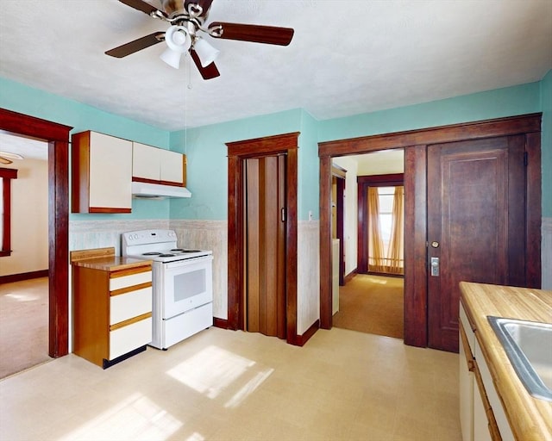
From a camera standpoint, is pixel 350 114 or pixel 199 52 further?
pixel 350 114

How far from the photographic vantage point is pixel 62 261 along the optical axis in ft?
8.97

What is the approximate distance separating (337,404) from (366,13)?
252 cm

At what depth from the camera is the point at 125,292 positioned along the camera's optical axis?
8.56 ft

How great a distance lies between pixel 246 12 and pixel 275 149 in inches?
60.6

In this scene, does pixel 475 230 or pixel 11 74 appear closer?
pixel 11 74

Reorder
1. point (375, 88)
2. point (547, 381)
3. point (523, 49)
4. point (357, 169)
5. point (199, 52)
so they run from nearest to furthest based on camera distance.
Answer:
point (547, 381), point (199, 52), point (523, 49), point (375, 88), point (357, 169)

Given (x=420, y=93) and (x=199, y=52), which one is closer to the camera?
(x=199, y=52)

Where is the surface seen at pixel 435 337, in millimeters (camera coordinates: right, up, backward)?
(1618, -1182, -2922)

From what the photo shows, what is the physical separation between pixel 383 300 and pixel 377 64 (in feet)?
11.8

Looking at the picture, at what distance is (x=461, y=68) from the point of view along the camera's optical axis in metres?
2.22

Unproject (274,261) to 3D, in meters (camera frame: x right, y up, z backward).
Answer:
(-0.01, -0.46, -3.24)

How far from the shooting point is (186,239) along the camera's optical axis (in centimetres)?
376

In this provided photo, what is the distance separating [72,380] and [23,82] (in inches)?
98.6

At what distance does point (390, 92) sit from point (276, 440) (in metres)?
2.85

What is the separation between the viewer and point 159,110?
3104mm

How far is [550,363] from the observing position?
1181mm

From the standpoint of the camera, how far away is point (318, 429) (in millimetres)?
1829

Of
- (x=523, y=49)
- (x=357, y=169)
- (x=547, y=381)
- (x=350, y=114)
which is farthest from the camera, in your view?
(x=357, y=169)

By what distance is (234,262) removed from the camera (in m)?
3.36

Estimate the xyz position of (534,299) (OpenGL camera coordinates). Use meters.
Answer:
(1.40, -0.43, -1.57)

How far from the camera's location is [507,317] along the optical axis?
1.29 m

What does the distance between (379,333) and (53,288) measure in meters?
3.39
